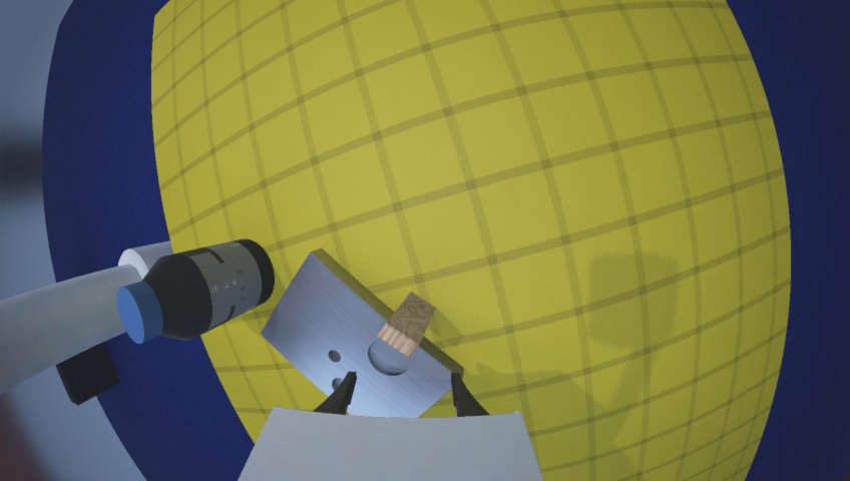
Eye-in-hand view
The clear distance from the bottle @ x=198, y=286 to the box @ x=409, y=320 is 93 mm.
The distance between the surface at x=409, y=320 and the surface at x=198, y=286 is 113 mm.
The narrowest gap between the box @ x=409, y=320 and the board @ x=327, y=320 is 9 mm.
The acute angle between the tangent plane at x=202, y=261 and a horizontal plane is 90°.
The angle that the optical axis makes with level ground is 77°.
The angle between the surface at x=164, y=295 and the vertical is 30°.
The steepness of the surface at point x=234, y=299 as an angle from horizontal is 90°.
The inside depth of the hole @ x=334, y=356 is 5 mm.
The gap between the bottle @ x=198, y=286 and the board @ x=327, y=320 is 13 mm.
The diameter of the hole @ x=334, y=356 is 9 mm.
